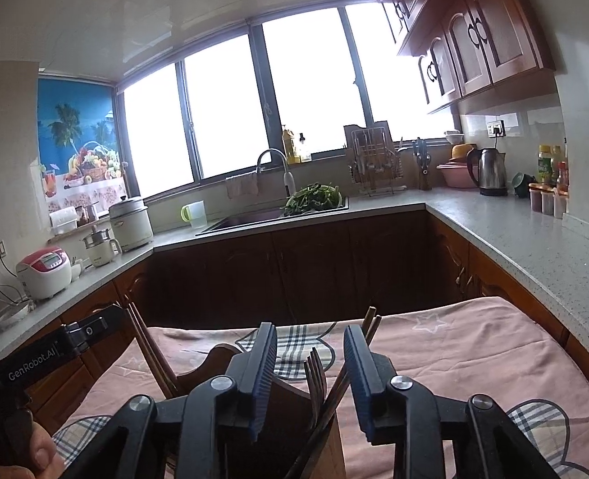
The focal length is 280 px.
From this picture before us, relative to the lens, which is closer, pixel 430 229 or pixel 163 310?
pixel 430 229

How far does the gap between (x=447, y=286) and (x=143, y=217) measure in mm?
1688

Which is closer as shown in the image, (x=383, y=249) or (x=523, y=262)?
(x=523, y=262)

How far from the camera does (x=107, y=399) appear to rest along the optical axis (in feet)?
1.14

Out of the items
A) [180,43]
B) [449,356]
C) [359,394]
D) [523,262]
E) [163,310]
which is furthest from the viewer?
[180,43]

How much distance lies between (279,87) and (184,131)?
814 millimetres

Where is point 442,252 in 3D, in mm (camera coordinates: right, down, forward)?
(565, 44, 953)

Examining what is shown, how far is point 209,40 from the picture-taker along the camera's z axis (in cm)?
172.2

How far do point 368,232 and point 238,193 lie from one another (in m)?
0.98

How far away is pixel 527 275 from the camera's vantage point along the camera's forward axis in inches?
14.76

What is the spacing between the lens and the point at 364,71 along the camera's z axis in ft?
5.48

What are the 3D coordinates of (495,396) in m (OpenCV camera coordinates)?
(0.244, 0.186, 0.229)

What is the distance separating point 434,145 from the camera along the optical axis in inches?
59.50

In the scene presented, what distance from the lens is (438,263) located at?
1015 mm

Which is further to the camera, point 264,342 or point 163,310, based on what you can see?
point 163,310

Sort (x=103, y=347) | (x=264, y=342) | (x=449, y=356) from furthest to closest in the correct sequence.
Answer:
(x=103, y=347)
(x=449, y=356)
(x=264, y=342)

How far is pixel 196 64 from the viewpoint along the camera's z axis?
1838 mm

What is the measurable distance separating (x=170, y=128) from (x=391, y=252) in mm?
1940

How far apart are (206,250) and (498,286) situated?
125.9cm

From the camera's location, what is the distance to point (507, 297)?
0.48 metres

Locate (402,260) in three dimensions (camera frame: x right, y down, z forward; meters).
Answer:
(0.490, 0.089, 1.197)

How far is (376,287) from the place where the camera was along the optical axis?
1265 millimetres

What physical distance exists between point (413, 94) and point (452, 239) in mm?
1320
